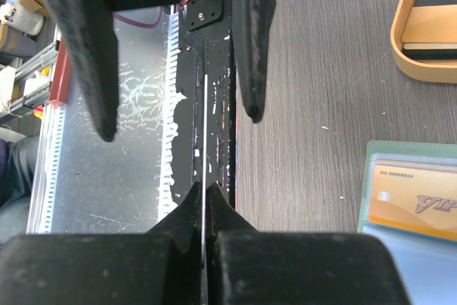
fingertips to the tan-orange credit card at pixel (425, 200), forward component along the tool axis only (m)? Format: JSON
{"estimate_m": 0.036}
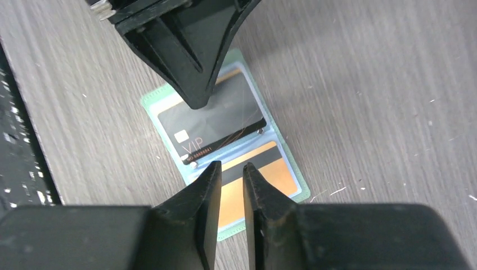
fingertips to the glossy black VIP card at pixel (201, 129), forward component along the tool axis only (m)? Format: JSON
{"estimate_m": 0.065}
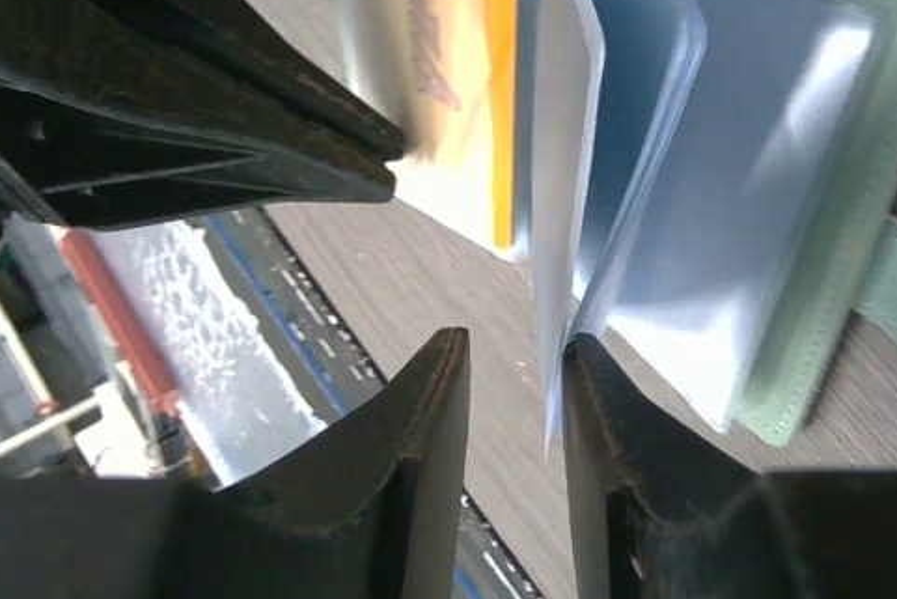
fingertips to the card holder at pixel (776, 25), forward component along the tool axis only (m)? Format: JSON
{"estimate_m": 0.030}
